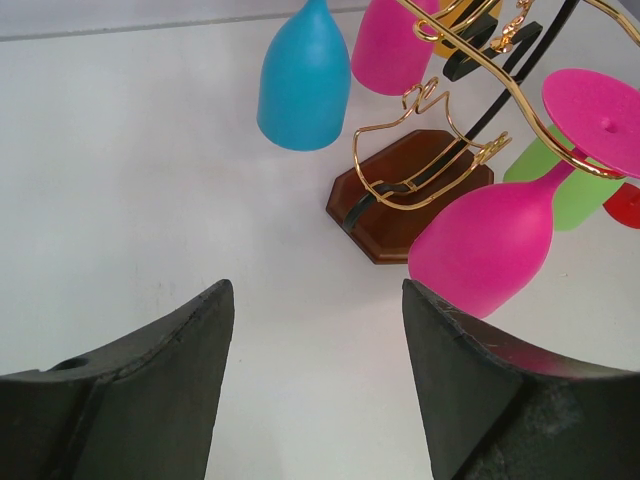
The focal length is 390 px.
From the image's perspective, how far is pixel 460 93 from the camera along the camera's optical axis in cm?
59.0

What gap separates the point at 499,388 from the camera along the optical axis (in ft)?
0.225

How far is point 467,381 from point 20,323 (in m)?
0.439

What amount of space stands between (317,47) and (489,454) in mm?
285

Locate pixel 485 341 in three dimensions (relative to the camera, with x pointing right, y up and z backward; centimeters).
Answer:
(3.6, -2.3, -8.6)

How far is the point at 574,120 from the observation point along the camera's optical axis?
0.178 m

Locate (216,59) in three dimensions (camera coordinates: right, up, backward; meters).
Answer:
(-0.158, 0.269, -0.574)

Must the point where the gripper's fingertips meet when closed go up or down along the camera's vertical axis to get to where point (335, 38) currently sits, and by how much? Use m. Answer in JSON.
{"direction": "up", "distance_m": 0.172}

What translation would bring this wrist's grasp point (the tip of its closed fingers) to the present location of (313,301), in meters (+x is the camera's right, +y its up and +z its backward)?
(-0.008, -0.046, -0.265)

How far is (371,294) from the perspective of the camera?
424mm

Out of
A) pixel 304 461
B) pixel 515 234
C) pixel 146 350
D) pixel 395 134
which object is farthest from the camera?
pixel 395 134

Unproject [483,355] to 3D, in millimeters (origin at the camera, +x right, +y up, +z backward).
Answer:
(32, -23, -77)

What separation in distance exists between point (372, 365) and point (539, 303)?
0.209 m

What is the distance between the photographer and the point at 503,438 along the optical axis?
2.66 inches

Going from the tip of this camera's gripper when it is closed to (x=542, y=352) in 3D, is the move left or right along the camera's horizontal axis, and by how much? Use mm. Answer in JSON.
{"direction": "right", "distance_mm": 48}

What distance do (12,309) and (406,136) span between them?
491 mm

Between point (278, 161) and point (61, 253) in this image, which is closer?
point (61, 253)

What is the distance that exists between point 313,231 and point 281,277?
0.068m

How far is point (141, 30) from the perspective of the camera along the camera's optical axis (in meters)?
0.592

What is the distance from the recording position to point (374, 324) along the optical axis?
0.409 meters

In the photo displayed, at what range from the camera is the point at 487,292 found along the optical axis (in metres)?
0.264

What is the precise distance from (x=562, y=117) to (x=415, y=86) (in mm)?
253

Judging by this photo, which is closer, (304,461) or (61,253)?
(304,461)

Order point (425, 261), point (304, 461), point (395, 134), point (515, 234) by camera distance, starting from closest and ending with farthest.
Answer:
point (515, 234) → point (425, 261) → point (304, 461) → point (395, 134)

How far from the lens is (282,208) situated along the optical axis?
1.521 ft

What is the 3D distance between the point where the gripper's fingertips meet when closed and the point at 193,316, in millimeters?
55

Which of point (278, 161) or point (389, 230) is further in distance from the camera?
point (278, 161)
